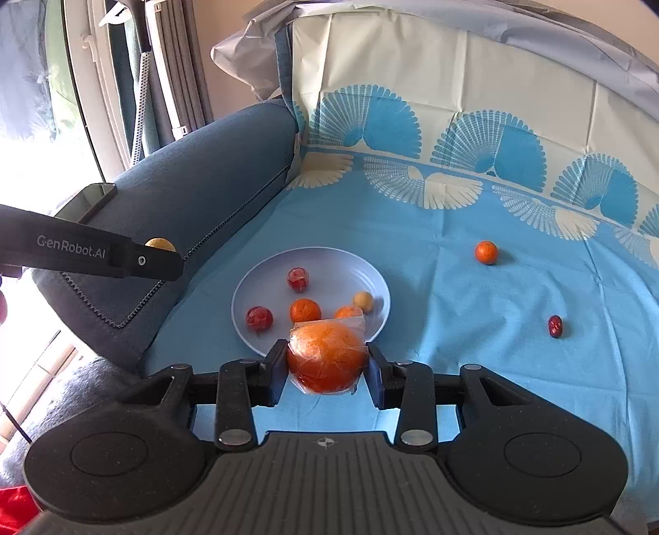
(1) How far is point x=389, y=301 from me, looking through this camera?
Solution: 37.1 cm.
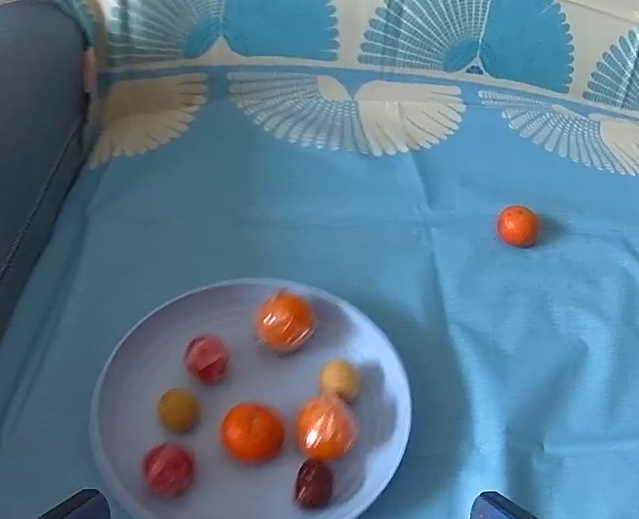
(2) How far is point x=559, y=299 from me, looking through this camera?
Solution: 43.2 cm.
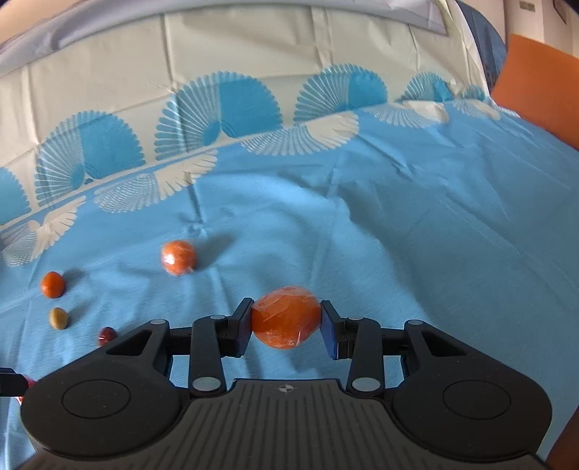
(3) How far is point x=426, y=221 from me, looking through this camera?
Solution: 29.1 cm.
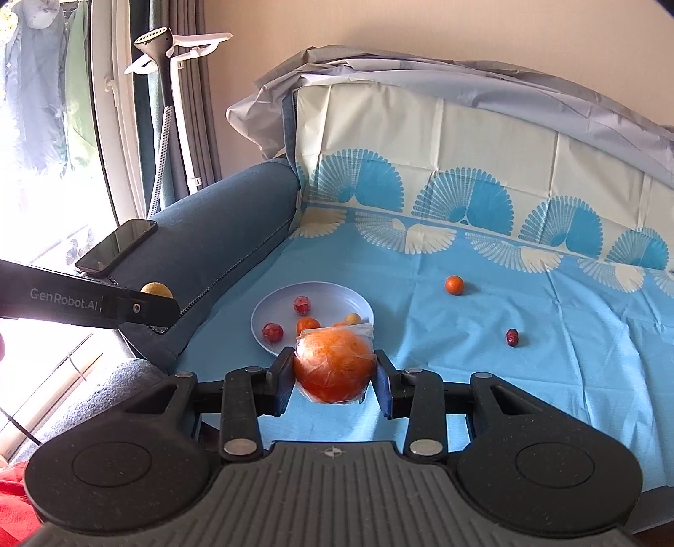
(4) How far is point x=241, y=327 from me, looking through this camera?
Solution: 50.5 cm.
